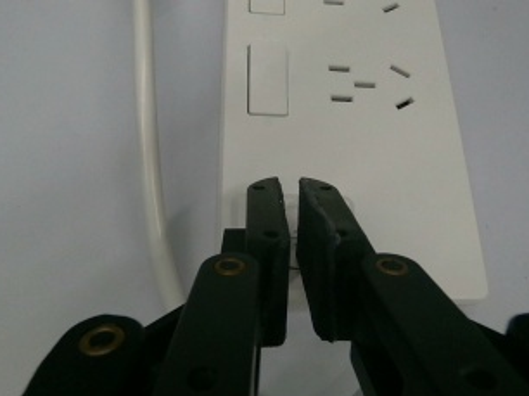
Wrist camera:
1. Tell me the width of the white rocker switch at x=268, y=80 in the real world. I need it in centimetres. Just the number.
1.4
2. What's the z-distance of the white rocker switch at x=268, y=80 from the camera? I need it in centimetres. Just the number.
13.0
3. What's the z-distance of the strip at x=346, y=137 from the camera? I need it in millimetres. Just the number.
123
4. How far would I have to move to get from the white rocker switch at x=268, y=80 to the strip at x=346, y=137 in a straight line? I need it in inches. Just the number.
1.3
